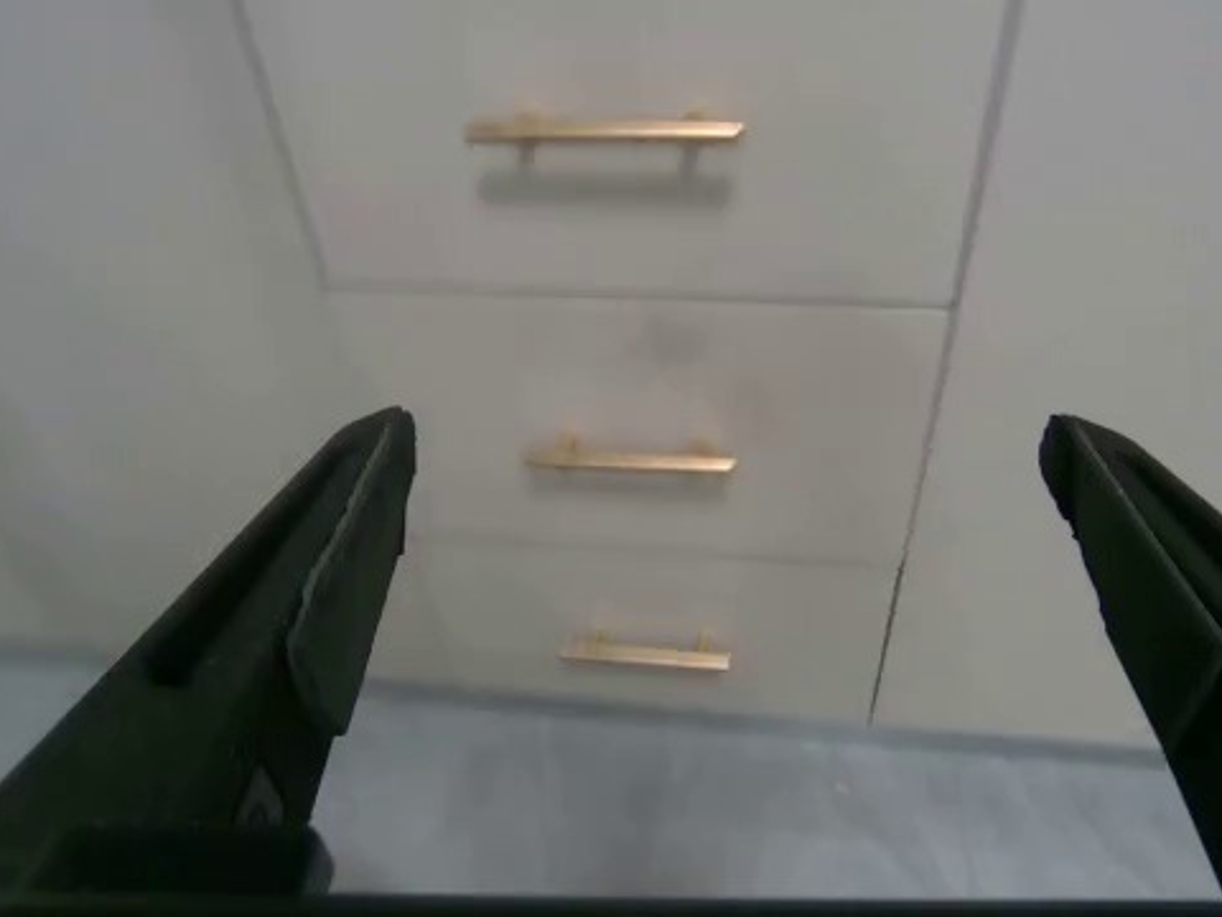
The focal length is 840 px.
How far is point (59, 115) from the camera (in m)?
0.484
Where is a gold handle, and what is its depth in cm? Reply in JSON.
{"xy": [589, 648], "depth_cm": 71.7}
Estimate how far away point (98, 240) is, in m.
0.538
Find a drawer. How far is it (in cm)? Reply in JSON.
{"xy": [810, 212], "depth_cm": 45.4}
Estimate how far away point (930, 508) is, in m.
0.574
